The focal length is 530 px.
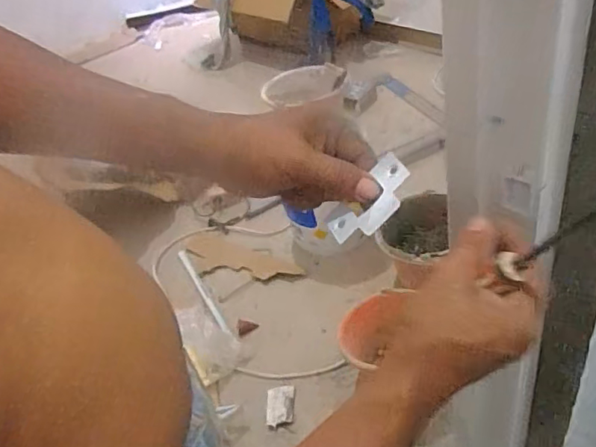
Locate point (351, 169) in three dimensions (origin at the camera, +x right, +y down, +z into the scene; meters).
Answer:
(0.039, -0.038, 0.368)

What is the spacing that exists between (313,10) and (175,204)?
111.3 centimetres

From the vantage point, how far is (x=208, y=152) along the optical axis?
1.203 feet

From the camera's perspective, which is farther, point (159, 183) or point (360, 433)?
point (159, 183)

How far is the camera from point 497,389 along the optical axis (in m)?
1.09

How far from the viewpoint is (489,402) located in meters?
1.10

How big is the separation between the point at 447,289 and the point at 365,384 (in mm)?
75

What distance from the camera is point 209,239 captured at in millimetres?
1721

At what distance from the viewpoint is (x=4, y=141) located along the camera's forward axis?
14.31 inches

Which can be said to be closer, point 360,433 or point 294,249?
point 360,433

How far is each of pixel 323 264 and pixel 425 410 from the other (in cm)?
124.7

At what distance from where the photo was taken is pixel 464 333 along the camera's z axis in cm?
30.1

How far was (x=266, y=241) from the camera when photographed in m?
1.68

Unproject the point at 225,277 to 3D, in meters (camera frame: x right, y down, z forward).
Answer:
(-0.200, 0.155, 1.605)

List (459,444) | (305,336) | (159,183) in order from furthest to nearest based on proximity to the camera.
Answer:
(159,183), (305,336), (459,444)

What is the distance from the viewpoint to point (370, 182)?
0.37 metres

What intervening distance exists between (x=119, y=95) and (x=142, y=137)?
0.119 ft

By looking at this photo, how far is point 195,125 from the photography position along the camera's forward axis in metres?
0.37

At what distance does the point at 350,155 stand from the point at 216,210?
4.819 feet

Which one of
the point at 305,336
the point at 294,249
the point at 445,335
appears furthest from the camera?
the point at 294,249

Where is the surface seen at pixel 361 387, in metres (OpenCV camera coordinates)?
(0.040, 0.097, 0.317)

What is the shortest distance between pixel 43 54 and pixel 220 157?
145 mm
